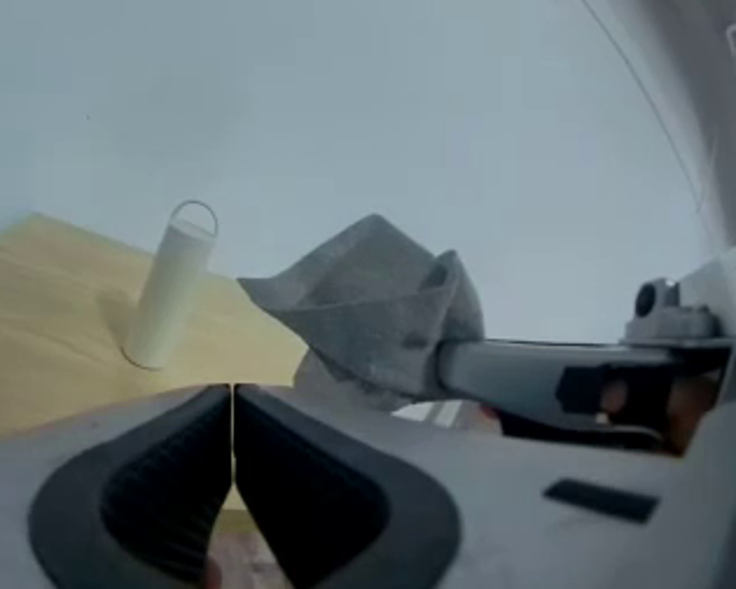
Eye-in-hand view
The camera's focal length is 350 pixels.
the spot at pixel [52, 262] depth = 41 centimetres
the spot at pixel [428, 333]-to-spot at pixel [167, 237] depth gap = 14 centimetres
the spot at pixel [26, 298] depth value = 31 centimetres
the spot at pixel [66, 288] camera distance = 38 centimetres
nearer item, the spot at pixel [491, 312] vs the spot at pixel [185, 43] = the spot at pixel [185, 43]
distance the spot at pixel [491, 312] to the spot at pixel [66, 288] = 130 centimetres
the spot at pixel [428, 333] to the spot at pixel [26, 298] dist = 46 centimetres
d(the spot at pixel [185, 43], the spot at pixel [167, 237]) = 52 centimetres
